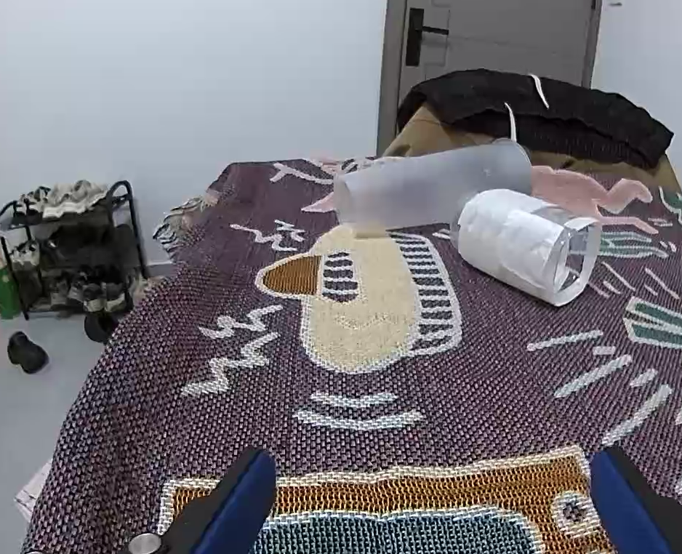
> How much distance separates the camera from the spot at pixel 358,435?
about 19.3 centimetres
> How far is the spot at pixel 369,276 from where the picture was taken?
about 33.2 centimetres
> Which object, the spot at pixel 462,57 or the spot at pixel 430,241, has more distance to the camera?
the spot at pixel 462,57
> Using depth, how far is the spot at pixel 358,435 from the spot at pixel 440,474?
about 4.2 centimetres
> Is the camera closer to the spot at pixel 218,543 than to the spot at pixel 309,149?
yes
